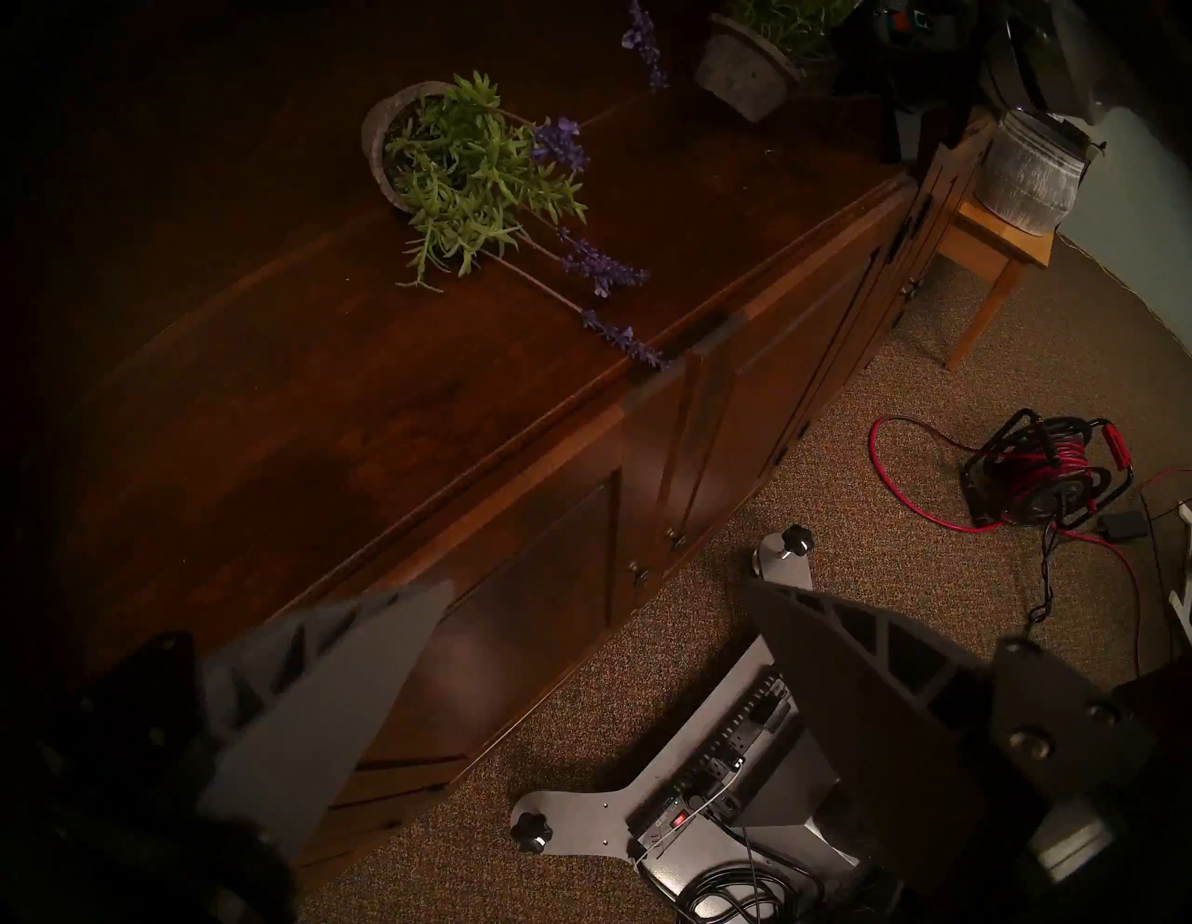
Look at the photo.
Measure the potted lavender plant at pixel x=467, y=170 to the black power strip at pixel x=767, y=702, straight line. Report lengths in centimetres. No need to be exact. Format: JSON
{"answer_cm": 82}

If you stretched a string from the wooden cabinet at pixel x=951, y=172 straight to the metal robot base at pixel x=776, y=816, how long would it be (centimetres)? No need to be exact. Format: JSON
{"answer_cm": 95}

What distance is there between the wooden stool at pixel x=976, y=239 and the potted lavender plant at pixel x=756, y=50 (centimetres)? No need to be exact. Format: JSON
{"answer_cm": 118}

